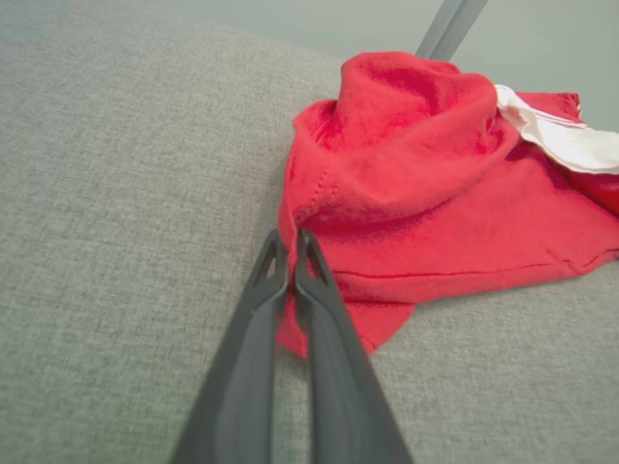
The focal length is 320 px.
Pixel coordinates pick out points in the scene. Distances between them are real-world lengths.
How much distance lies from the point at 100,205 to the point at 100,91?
8.3 cm

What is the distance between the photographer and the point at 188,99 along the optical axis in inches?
6.91

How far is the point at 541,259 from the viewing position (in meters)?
0.185

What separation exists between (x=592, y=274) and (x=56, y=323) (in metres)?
0.273

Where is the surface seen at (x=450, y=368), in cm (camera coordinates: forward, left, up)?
(12.8, -5.5, -5.3)

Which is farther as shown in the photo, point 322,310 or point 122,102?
point 122,102

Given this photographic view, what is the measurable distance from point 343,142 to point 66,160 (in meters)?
0.130

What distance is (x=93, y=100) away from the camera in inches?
5.94

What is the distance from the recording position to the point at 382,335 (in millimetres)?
127

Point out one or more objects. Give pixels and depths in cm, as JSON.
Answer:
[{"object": "garment", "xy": [432, 213], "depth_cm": 16.6}]

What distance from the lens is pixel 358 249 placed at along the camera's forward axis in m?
0.140

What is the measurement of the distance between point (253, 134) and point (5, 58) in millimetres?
148

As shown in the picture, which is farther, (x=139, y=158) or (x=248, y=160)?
(x=248, y=160)

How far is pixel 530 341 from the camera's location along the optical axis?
150mm

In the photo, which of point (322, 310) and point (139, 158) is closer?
point (322, 310)

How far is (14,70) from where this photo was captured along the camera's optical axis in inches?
5.80

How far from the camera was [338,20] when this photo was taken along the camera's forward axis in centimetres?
55.5

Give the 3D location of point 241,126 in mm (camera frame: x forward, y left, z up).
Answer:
(175, 39, 60)
